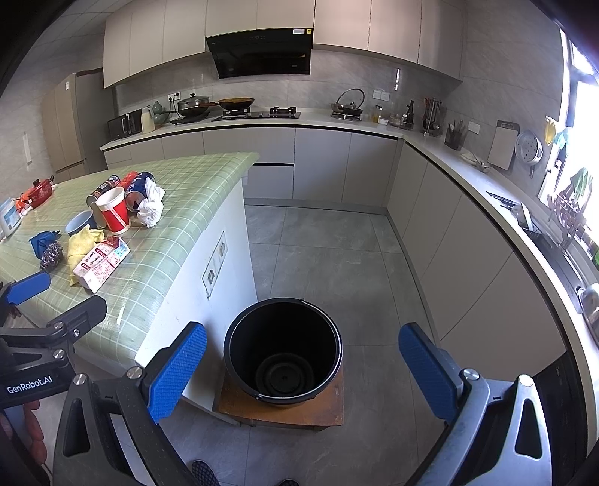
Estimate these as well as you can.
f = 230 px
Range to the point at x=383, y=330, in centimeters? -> 118.2 centimeters
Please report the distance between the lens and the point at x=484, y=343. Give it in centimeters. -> 67.9 centimeters
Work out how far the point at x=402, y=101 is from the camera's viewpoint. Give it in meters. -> 1.704 meters
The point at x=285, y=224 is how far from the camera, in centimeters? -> 186.1 centimeters
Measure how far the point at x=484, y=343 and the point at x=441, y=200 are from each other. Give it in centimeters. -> 78.8 centimeters
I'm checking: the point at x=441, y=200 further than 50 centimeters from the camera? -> yes
